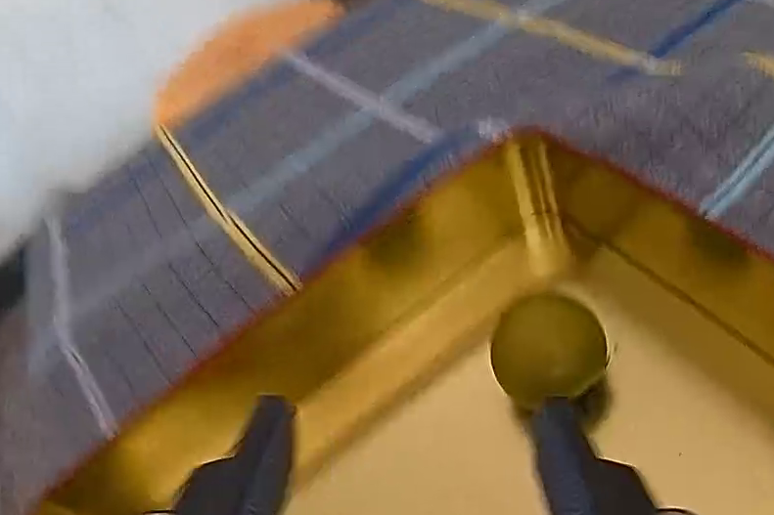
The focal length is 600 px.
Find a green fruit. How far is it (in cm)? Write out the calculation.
Pixel: (550, 340)
Edge pixels: (492, 365), (603, 330)
Apparent size = √((603 − 492)² + (365 − 330)²) = 116 px
Actual size ≈ 3.5 cm
Distance from the camera = focal length × actual size / apparent size = 600 × 3.5 / 116 = 18.1 cm
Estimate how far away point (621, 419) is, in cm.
18.2
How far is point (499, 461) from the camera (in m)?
0.187
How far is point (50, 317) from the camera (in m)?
0.307
